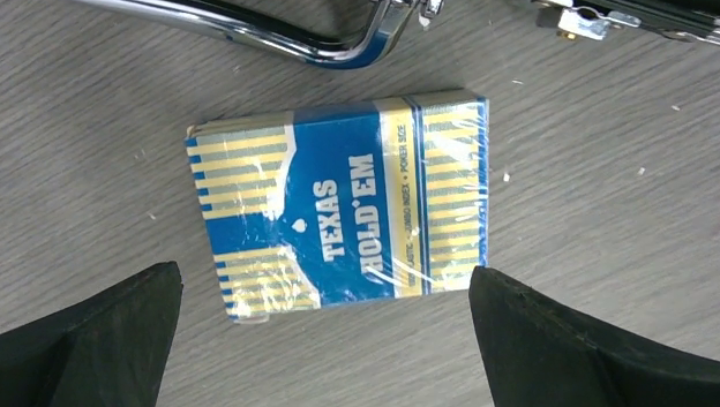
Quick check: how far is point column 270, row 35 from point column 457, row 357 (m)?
0.147 metres
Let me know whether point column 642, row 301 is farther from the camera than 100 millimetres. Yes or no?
yes
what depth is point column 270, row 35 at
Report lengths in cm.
14.8 centimetres
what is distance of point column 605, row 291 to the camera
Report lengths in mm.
204 millimetres
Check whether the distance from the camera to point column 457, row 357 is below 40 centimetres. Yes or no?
yes
